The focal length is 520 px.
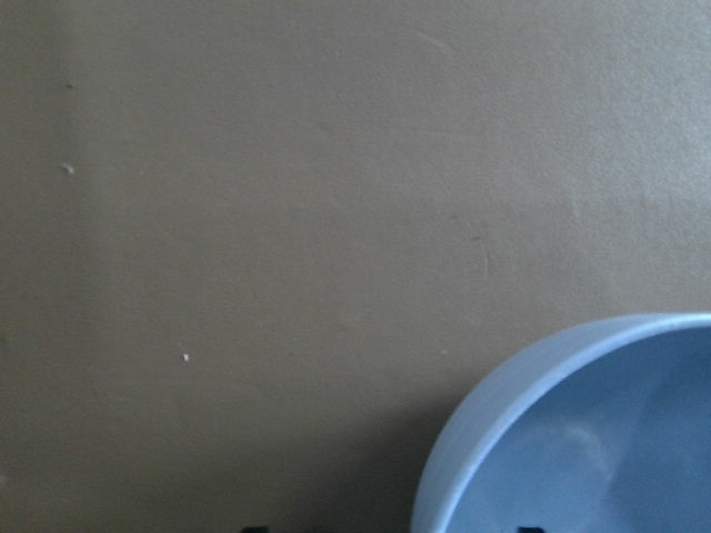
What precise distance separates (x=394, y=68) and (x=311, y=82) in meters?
0.03

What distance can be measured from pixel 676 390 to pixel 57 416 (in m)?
0.20

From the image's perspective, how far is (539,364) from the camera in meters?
0.15

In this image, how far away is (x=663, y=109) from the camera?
17.2cm

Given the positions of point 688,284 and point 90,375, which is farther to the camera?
point 688,284

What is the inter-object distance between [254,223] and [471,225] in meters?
0.07

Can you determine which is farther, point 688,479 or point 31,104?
point 688,479

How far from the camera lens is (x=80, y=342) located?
0.15 metres

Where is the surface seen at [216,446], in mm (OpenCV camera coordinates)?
(-43, 54, 158)

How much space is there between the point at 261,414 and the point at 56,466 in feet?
0.20

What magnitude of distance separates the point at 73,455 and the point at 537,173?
0.17 m

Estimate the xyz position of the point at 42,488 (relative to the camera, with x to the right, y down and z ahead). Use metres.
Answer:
(-0.092, 0.064, 0.151)

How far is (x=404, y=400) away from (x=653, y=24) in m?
0.15

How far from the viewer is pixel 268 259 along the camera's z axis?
0.510ft

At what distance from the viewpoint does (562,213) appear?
170 millimetres

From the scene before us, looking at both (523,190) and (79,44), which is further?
(523,190)

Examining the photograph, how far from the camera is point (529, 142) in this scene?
165 millimetres

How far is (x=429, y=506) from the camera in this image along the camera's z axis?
0.13 m

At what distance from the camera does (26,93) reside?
0.460 feet

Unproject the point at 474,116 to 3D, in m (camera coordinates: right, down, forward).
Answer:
(0.037, -0.048, 0.162)

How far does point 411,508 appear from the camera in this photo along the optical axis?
17.1cm
